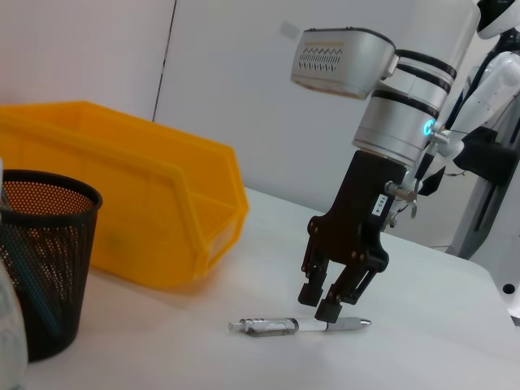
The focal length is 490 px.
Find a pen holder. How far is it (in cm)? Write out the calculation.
Location: (41, 269)
Edge pixels: (30, 362), (54, 174)
Apparent span = √((54 - 30)² + (362 - 174)²) = 190 px
Physical span ≈ 12.3 cm
Depth = focal length · physical span / apparent span = 490 · 12.3 / 190 = 31.7 cm
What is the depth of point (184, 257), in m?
0.410
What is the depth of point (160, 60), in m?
0.840
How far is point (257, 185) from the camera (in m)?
0.855
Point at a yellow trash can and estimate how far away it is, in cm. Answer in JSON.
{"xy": [163, 204], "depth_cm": 40.0}
